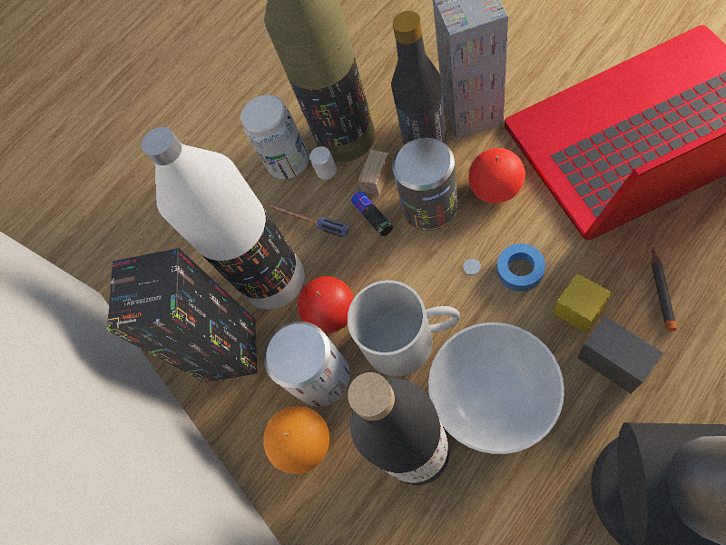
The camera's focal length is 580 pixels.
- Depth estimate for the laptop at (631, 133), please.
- 76.3 cm
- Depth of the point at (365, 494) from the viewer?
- 65.8 cm
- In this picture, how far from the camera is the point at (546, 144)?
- 78.1 cm
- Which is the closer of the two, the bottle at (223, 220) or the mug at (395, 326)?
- the bottle
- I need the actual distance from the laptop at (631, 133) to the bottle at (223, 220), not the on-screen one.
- 53.9 cm
